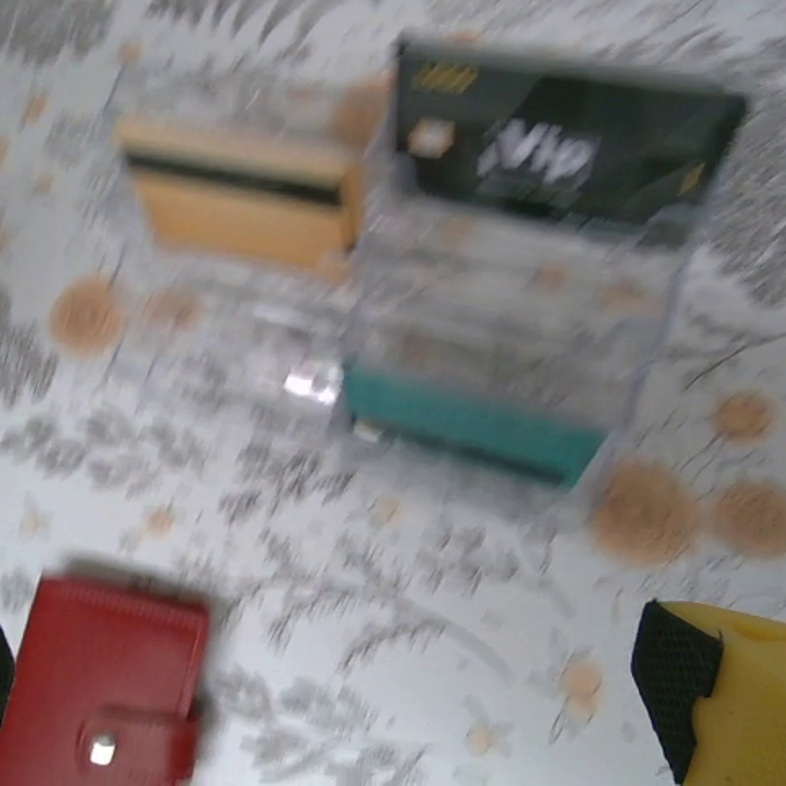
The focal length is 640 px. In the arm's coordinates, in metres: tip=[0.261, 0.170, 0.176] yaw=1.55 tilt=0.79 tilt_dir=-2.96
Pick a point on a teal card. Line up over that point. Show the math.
Teal card: at (475, 431)
Going straight down, the gripper lands at: (404, 621)
Offset right in the picture ≈ 0.032 m
Offset up in the picture ≈ 0.064 m
Picture right, in the arm's axes = (cos(yaw), sin(yaw)) = (cos(1.55), sin(1.55)) = (0.021, 1.000)
Picture up, in the arm's axes = (-sin(yaw), cos(yaw)) = (-1.000, 0.021)
Move = offset right × picture right + offset up × picture up = 0.032 × (0.021, 1.000) + 0.064 × (-1.000, 0.021) = (-0.063, 0.033) m
Target = tip + move = (0.261, 0.170) + (-0.063, 0.033) = (0.198, 0.203) m
Length of the move = √((-0.063)² + 0.033²) = 0.071 m
Already lined up (within 0.02 m)? 0.071 ≥ 0.02, so no
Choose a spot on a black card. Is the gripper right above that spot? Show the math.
Black card: at (572, 149)
Going straight down, the gripper lands at: (404, 621)
Offset right in the picture ≈ 0.063 m
Offset up in the picture ≈ 0.128 m
Picture right, in the arm's axes = (cos(yaw), sin(yaw)) = (cos(1.55), sin(1.55)) = (0.021, 1.000)
Picture up, in the arm's axes = (-sin(yaw), cos(yaw)) = (-1.000, 0.021)
Move = offset right × picture right + offset up × picture up = 0.063 × (0.021, 1.000) + 0.128 × (-1.000, 0.021) = (-0.127, 0.066) m
Target = tip + move = (0.261, 0.170) + (-0.127, 0.066) = (0.134, 0.236) m
Length of the move = √((-0.127)² + 0.066²) = 0.143 m
Lined up (within 0.02 m)? 0.143 ≥ 0.02, so no
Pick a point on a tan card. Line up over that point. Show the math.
Tan card: at (246, 210)
Going straight down, the gripper lands at: (404, 621)
Offset right in the picture ≈ -0.042 m
Offset up in the picture ≈ 0.139 m
Picture right, in the arm's axes = (cos(yaw), sin(yaw)) = (cos(1.55), sin(1.55)) = (0.021, 1.000)
Picture up, in the arm's axes = (-sin(yaw), cos(yaw)) = (-1.000, 0.021)
Move = offset right × picture right + offset up × picture up = -0.042 × (0.021, 1.000) + 0.139 × (-1.000, 0.021) = (-0.140, -0.039) m
Target = tip + move = (0.261, 0.170) + (-0.140, -0.039) = (0.121, 0.131) m
Length of the move = √((-0.140)² + (-0.039)²) = 0.145 m
Already lined up (within 0.02 m)? 0.145 ≥ 0.02, so no
